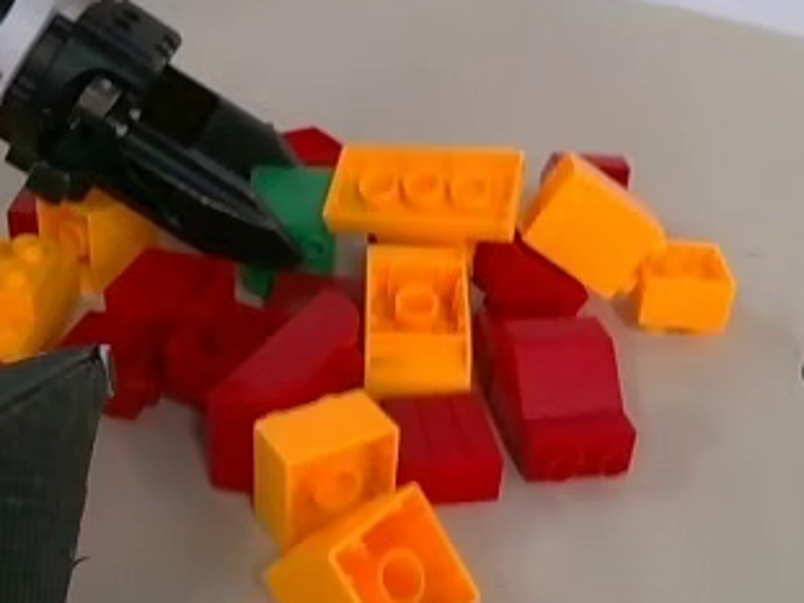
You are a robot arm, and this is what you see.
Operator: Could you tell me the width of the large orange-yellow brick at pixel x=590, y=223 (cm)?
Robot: 4.2 centimeters
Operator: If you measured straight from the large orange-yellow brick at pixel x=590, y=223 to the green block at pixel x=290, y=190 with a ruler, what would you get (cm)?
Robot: 10.2 centimeters
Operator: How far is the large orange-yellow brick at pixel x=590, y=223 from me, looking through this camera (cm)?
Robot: 33.7 centimeters
